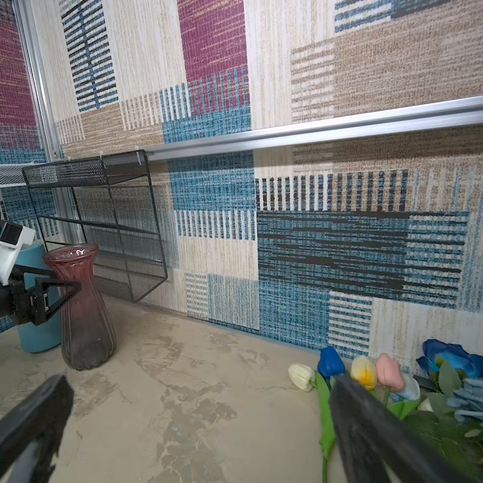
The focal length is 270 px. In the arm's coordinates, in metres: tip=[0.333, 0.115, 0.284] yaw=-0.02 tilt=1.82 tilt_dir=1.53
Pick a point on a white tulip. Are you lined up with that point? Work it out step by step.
White tulip: at (300, 373)
Going straight down, the gripper lands: below the picture
Offset right in the picture ≈ 0.141 m
Offset up in the picture ≈ 0.296 m
Picture right, in the arm's axes = (cos(yaw), sin(yaw)) = (cos(-0.02), sin(-0.02)) = (1.000, -0.020)
Picture up, in the arm's axes = (-sin(yaw), cos(yaw)) = (0.020, 1.000)
Move = offset right × picture right + offset up × picture up = 0.141 × (1.000, -0.020) + 0.296 × (0.020, 1.000) = (0.147, 0.293) m
New position = tip + move = (0.333, 0.115) + (0.147, 0.293) = (0.480, 0.408) m
Length of the move = √(0.147² + 0.293²) = 0.328 m
Lined up (within 0.02 m)? 0.328 ≥ 0.02, so no
